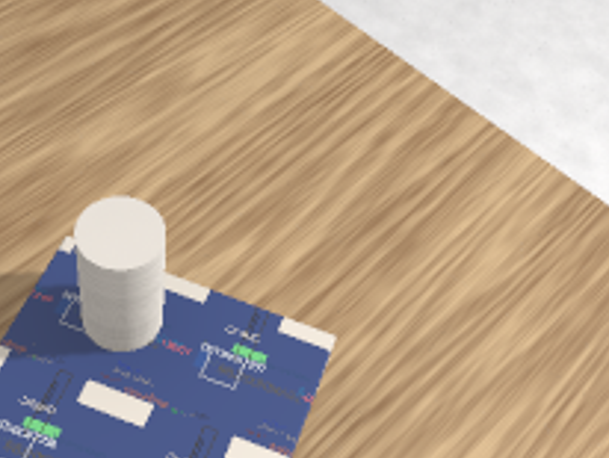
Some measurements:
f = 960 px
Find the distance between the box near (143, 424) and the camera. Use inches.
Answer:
About 15.3 in
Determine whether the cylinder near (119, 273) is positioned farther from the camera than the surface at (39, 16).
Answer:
No
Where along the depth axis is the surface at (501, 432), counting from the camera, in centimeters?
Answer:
About 44.3 cm
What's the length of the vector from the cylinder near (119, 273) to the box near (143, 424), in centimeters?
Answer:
About 7.0 cm
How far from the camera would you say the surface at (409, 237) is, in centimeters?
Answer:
About 50.2 cm
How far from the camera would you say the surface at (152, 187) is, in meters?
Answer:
About 0.498 m
